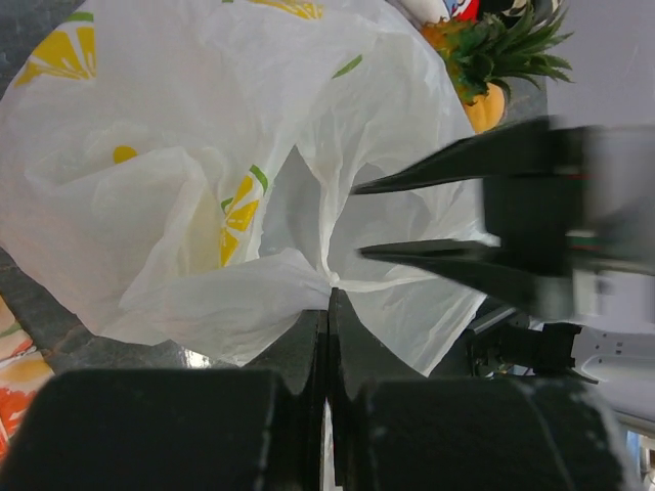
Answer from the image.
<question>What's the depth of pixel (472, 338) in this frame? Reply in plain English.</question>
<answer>From the lens, pixel (472, 338) is about 62 centimetres away.</answer>
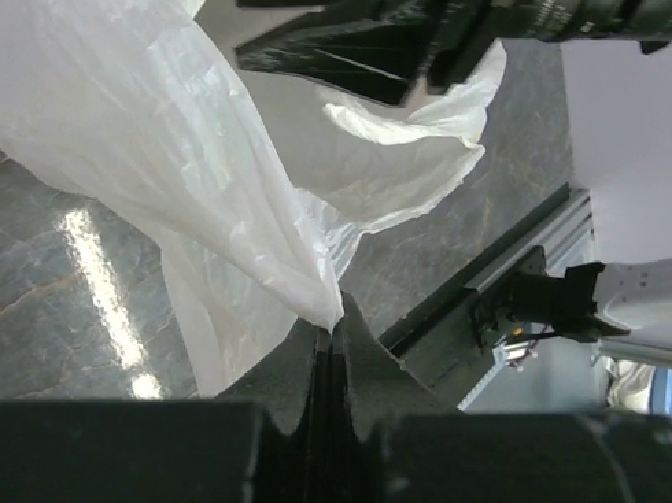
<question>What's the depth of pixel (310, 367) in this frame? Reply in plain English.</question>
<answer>From the lens, pixel (310, 367) is about 9 centimetres away.</answer>
